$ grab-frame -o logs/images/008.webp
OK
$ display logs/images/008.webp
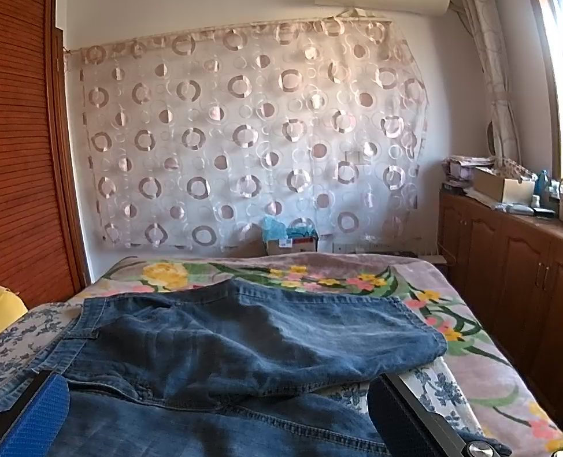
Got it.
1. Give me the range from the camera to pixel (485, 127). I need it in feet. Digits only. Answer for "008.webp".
6.9
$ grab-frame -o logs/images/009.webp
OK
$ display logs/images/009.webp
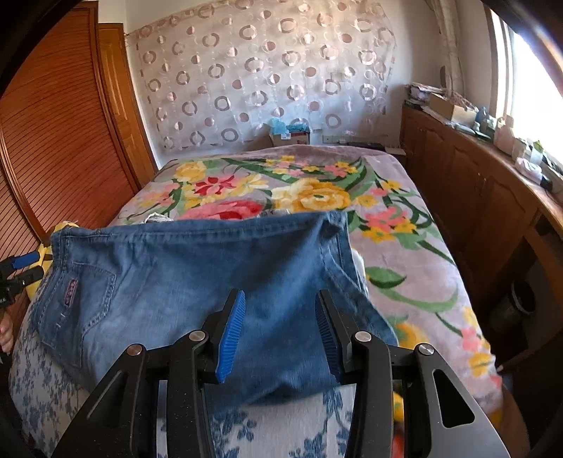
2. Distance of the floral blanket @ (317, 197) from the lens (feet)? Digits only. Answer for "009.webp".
2.6
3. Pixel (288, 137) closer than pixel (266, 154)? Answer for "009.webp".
No.
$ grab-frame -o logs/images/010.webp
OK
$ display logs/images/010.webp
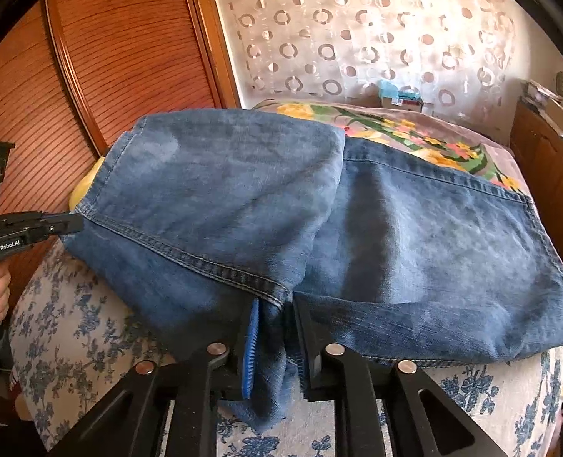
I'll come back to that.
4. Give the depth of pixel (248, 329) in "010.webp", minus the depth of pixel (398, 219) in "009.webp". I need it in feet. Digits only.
-1.9
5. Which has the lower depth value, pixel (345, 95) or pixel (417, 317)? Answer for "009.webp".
pixel (417, 317)
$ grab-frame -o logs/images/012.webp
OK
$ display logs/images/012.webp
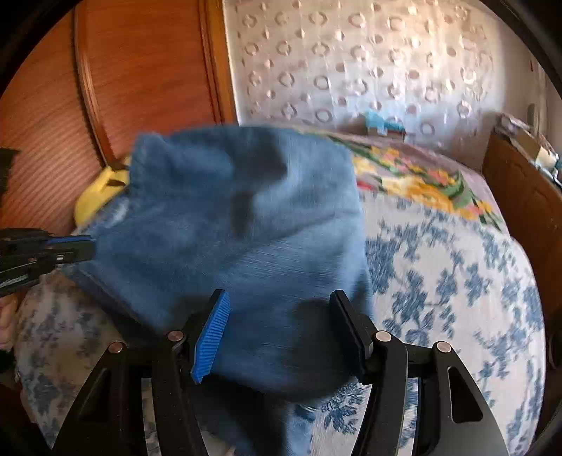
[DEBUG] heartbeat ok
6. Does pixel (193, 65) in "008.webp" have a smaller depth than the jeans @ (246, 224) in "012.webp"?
No.
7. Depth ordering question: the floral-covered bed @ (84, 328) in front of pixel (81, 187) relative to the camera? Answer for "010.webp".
Yes.
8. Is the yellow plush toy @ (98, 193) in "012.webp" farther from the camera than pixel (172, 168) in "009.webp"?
No.
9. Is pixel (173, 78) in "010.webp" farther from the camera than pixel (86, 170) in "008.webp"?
No.
